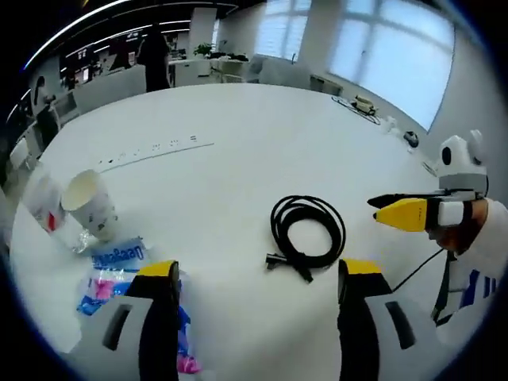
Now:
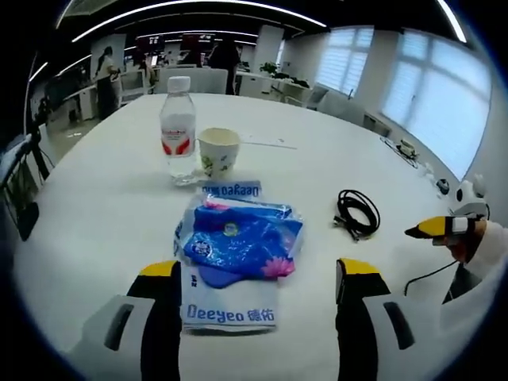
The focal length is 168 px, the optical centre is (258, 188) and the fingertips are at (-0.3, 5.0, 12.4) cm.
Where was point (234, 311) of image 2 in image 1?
out of view
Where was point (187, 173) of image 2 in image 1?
[73, 242]
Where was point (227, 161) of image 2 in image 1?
[98, 219]
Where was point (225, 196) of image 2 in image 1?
[111, 266]
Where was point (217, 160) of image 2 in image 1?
[87, 223]
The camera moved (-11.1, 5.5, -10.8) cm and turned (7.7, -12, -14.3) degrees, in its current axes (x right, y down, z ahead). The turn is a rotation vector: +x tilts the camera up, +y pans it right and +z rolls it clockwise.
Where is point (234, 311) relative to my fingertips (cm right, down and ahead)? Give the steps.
Same point in image 1: out of view, so can't triangulate
Estimated depth ≈ 14.0 cm
Right of the camera ≈ -2.5 cm
Down from the camera ≈ 12.8 cm
Offset = (right, down, depth) - fingertips = (-2.5, 12.8, 14.0) - (-0.3, 5.0, 12.4) = (-2.2, 7.8, 1.6) cm
Between the fingers? no
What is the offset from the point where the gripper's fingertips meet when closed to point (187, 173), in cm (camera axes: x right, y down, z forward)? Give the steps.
Same point in image 1: (73, 242)
Lens distortion: too large to triangulate
Estimated depth ≈ 26.4 cm
Right of the camera ≈ -12.0 cm
Down from the camera ≈ -2.6 cm
Offset = (right, down, depth) - fingertips = (-12.0, -2.6, 26.4) - (-0.3, 5.0, 12.4) = (-11.7, -7.6, 14.0) cm
Between the fingers? no
